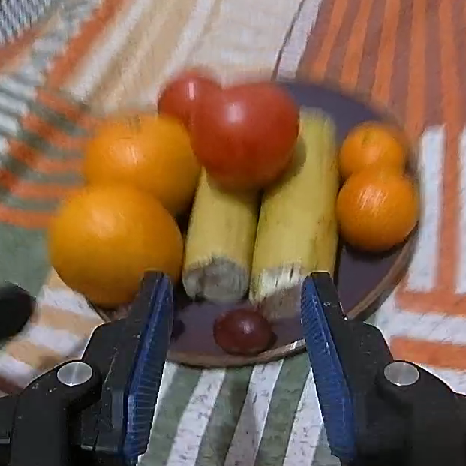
Q1. Let me know whether the small dark plum exceeds 1.8 inches in width. Return a boolean.
A1. false

Q2. Let me know the depth of the dark round plate. Tell me briefly.
A2. Roughly 7.5 inches from the viewpoint.

Q3. How far away from the viewer does the small dark plum sit? Tell me briefly.
A3. That's 7.2 inches.

Q4. Estimate how far the small dark plum at x=242, y=329 lies from the dark round plate at x=386, y=278 in the physical scene. Tell me briefly.
A4. My estimate is 2.6 inches.

